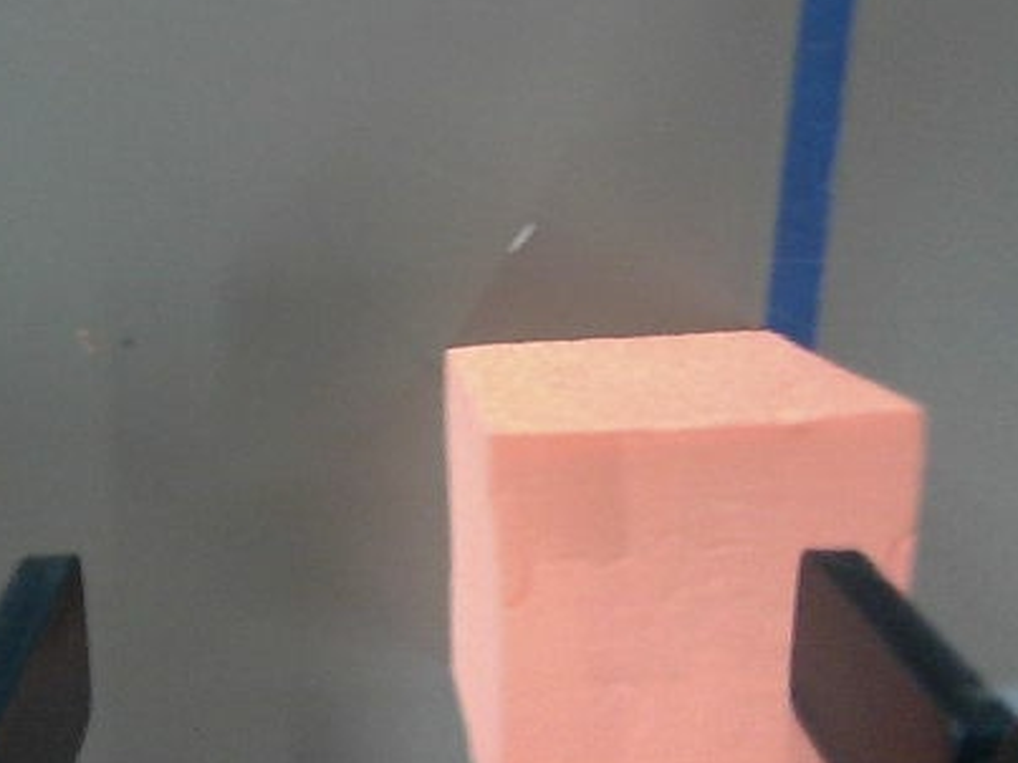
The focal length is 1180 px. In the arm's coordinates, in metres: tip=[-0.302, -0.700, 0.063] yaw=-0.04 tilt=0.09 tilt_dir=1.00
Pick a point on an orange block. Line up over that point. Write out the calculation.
Orange block: at (642, 481)
Where the gripper would land: (406, 465)
Error right in the image ≈ 0.029 m
Error up in the image ≈ 0.012 m
Image right, in the arm's axes = (cos(yaw), sin(yaw)) = (cos(-0.04), sin(-0.04)) = (0.999, -0.040)
Image up, in the arm's axes = (-sin(yaw), cos(yaw)) = (0.040, 0.999)
Move = error right * image right + error up * image up = 0.029 * (0.999, -0.040) + 0.012 * (0.040, 0.999) = (0.029, 0.011) m
Target = tip + move = (-0.302, -0.700) + (0.029, 0.011) = (-0.273, -0.689) m
Distance to move = sqrt(0.029^2 + 0.011^2) = 0.031 m
Lined up before moving (within 0.02 m)? 0.031 >= 0.02, so no
